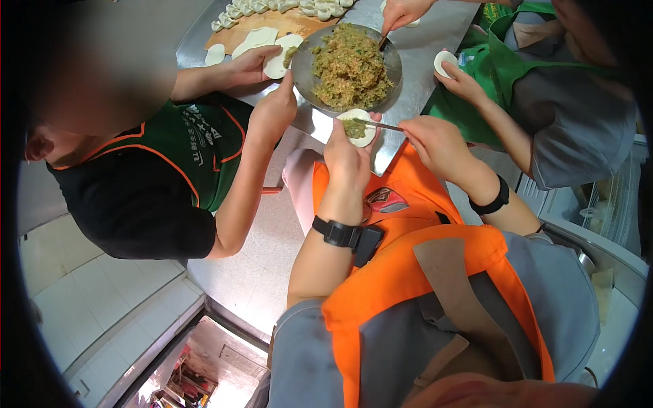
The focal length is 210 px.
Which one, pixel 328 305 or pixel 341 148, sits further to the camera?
pixel 341 148

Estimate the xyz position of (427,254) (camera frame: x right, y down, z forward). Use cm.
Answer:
(10.5, 4.9, 21.9)

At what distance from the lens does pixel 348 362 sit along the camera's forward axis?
0.161 metres

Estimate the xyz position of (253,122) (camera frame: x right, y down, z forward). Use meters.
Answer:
(-0.136, -0.149, 0.308)

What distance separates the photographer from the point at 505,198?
245 millimetres

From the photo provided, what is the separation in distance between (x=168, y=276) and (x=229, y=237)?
134.9cm

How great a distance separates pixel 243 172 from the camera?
331 mm

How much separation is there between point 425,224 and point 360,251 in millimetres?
155

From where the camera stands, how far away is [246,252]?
1180 millimetres

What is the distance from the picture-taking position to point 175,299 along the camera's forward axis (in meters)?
1.061

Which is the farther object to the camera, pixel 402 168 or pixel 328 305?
pixel 402 168

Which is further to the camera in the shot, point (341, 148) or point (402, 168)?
point (402, 168)

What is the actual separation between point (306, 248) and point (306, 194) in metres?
0.236

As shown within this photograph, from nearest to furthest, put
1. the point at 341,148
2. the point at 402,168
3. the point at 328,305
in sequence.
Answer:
the point at 328,305 → the point at 341,148 → the point at 402,168

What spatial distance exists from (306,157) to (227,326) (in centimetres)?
158.2

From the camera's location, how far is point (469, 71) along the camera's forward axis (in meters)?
0.380

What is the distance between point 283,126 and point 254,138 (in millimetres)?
53

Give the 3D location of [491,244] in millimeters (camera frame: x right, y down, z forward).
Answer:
(182, 39, 191)

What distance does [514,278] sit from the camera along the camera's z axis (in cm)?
14.4

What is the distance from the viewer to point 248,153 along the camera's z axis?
1.055 feet

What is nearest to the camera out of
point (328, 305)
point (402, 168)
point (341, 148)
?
point (328, 305)

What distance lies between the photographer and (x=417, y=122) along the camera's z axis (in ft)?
0.875

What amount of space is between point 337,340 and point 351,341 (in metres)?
0.014
